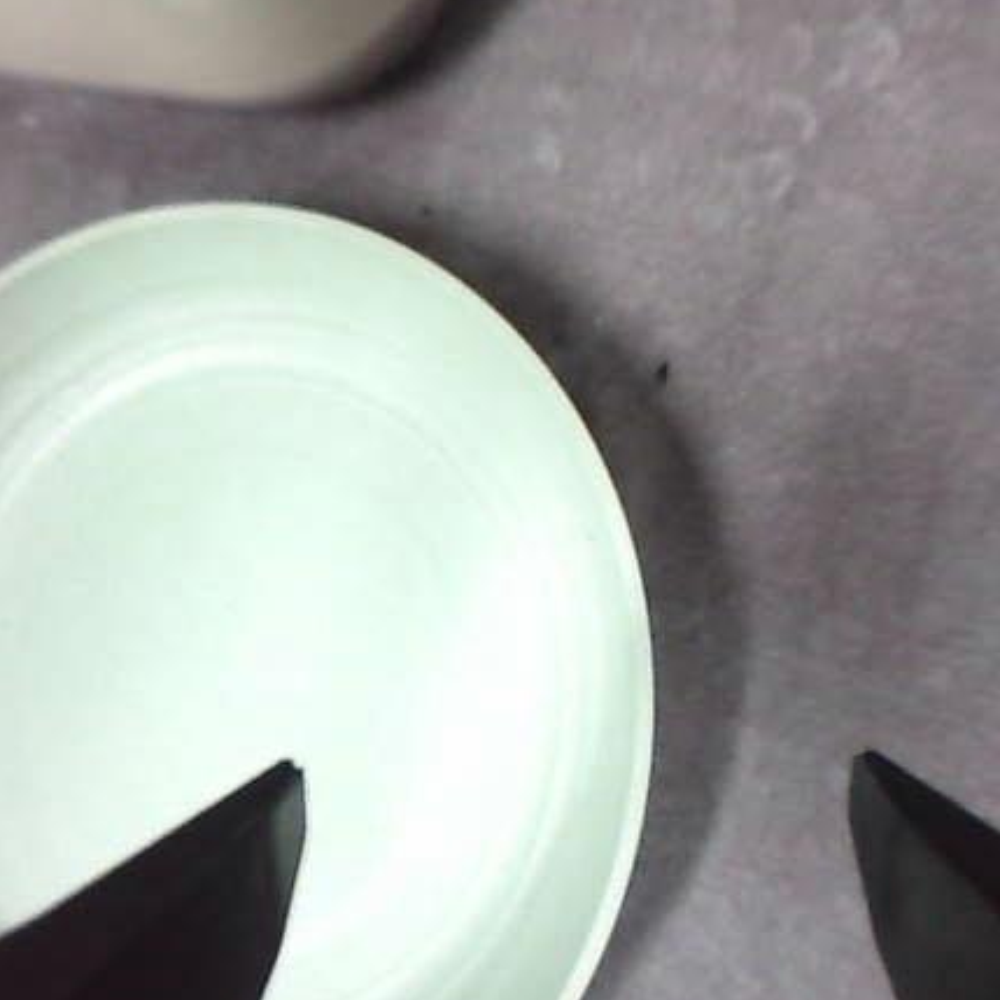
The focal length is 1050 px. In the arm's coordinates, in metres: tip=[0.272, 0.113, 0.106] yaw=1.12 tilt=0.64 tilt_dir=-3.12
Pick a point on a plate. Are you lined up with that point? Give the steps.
Plate: pixel (220, 495)
Going straight down, the gripper lands at: (716, 772)
Error right in the picture: about -0.108 m
Error up in the picture: about 0.059 m
Picture right, in the arm's axes = (cos(yaw), sin(yaw)) = (cos(1.12), sin(1.12)) = (0.436, 0.900)
Picture up, in the arm's axes = (-sin(yaw), cos(yaw)) = (-0.900, 0.436)
Move = error right * picture right + error up * picture up = -0.108 * (0.436, 0.900) + 0.059 * (-0.900, 0.436) = (-0.100, -0.071) m
Target = tip + move = (0.272, 0.113) + (-0.100, -0.071) = (0.172, 0.042) m
Length of the move = sqrt((-0.100)^2 + (-0.071)^2) = 0.123 m
Lined up (within 0.02 m)? 0.123 >= 0.02, so no
